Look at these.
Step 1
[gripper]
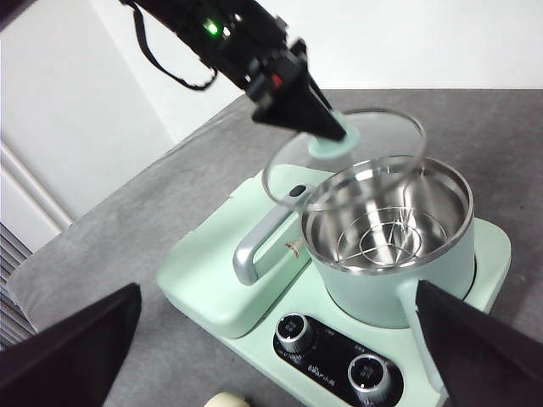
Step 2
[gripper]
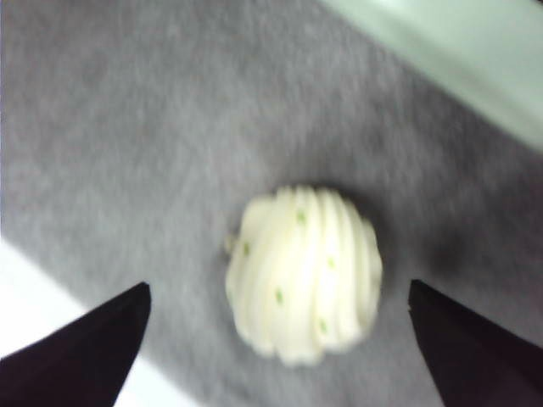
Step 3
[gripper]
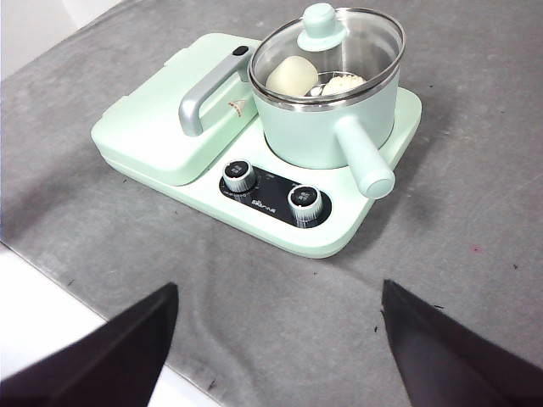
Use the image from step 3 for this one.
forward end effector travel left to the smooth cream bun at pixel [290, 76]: 13 inches.
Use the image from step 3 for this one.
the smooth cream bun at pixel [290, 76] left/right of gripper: Right.
